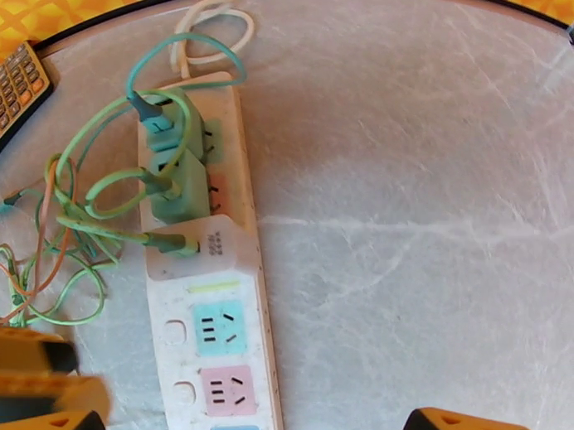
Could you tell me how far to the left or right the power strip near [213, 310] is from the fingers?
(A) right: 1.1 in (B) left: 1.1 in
(B) left: 1.1 in

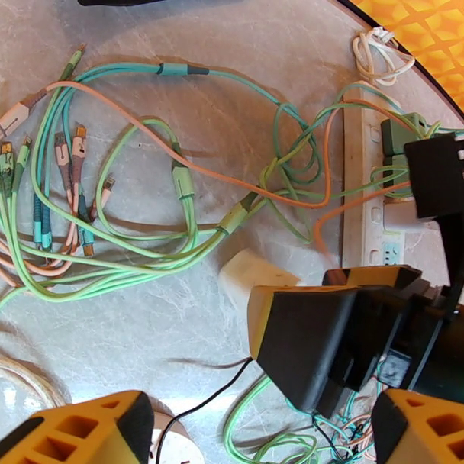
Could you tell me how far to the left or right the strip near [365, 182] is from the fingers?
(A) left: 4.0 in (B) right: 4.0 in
(B) right: 4.0 in

